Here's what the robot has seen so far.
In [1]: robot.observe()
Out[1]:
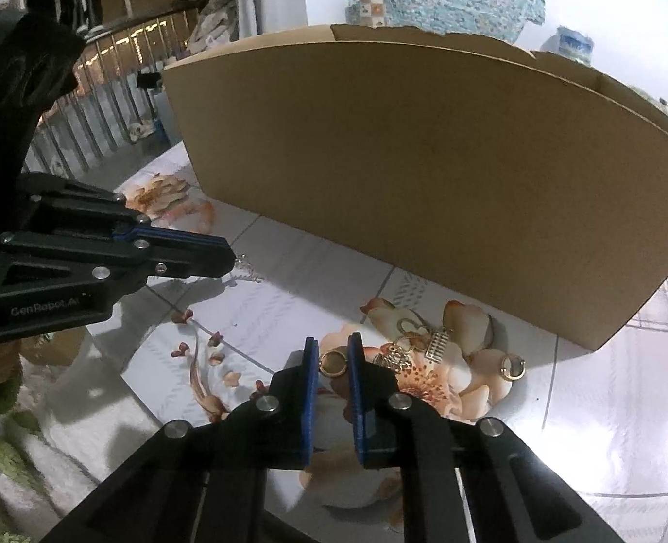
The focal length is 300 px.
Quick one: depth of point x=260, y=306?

15 cm

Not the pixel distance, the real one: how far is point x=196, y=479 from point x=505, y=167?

13 cm

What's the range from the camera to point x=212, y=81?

13 cm

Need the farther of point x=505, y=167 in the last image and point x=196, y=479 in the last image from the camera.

point x=505, y=167 in the last image

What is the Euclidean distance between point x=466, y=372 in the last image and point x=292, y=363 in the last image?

8 cm

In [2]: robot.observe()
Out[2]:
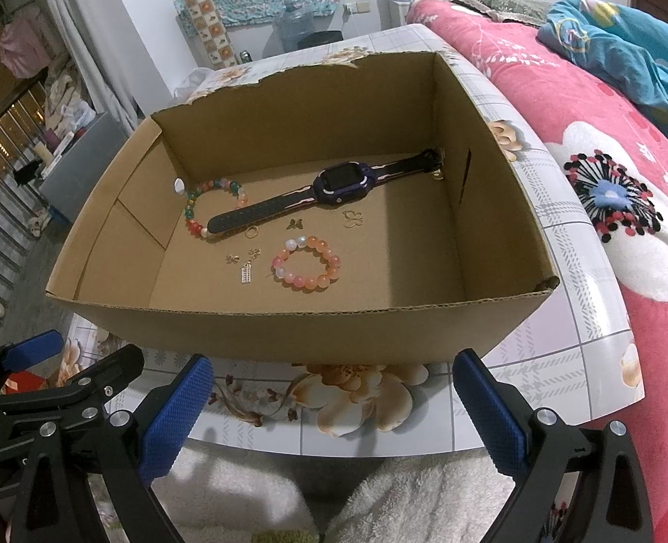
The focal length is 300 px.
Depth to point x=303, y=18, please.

142 cm

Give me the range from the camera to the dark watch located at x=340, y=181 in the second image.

27 cm

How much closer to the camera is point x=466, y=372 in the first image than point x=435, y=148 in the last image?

16 cm

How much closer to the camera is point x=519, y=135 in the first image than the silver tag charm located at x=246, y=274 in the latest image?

18 cm

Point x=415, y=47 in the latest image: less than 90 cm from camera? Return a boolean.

true

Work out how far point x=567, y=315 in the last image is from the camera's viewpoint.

16 cm

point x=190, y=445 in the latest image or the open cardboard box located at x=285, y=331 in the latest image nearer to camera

the open cardboard box located at x=285, y=331 in the latest image

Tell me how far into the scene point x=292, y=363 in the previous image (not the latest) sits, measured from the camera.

13 cm

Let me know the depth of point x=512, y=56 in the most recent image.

33 cm

